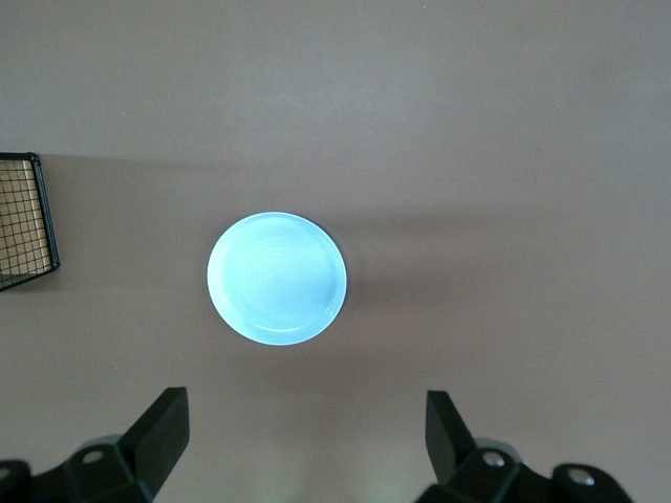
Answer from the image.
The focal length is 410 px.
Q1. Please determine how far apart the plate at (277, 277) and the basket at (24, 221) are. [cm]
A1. Looks like 33.2 centimeters.

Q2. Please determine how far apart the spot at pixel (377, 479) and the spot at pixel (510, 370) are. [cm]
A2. Looks like 26.6 centimeters.

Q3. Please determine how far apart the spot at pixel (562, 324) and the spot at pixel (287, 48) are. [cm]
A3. Looks like 51.2 centimeters.

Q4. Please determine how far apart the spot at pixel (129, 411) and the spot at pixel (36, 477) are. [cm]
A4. Looks like 58.9 centimeters.

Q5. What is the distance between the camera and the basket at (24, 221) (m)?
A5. The basket at (24, 221) sits about 0.519 meters away.

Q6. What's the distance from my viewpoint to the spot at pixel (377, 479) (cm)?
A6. That's 62.8 centimeters.

